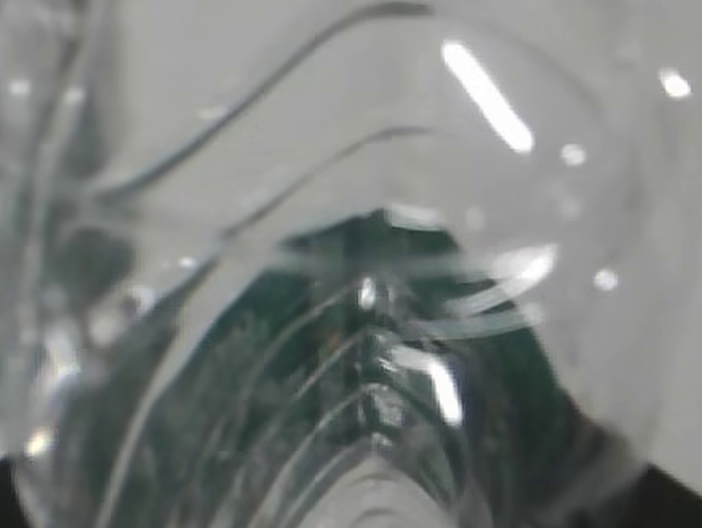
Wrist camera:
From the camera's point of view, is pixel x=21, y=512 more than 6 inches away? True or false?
false
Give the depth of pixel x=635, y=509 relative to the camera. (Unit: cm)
It's about 7.5 centimetres away.
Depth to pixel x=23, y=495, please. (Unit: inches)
It's about 3.0 inches away.
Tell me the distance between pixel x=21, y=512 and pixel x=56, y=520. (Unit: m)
Best guess: 0.003 metres.
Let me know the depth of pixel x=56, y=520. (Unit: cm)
7.3 centimetres.
